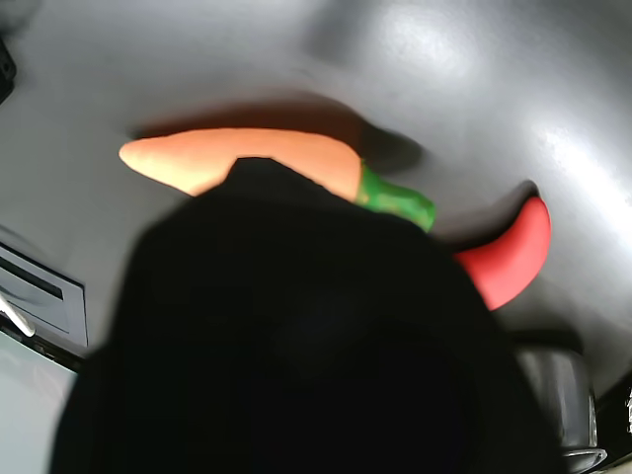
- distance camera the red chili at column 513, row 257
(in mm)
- 191mm.
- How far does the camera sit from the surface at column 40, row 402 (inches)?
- About 16.2in.
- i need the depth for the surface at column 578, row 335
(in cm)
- Close to 27.7cm.
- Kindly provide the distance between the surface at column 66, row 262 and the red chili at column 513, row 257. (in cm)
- Approximately 31.0cm.
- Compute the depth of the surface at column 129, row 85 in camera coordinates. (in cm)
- Maybe 17.3cm.
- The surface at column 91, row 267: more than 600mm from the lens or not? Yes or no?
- no
